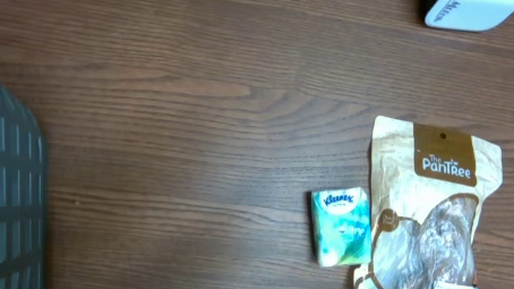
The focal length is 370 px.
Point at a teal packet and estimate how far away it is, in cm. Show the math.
Position in the image: (341, 205)
Edge pixels: (338, 189), (346, 265)
Size in the image = √((346 - 338)² + (265 - 189)²) = 76 px
Actual size ≈ 7.5 cm
Depth = focal length · actual size / size in the image = 370 · 7.5 / 76 = 36.5 cm
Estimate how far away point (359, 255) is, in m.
0.358
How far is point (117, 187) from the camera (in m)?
0.362
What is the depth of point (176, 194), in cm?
37.0
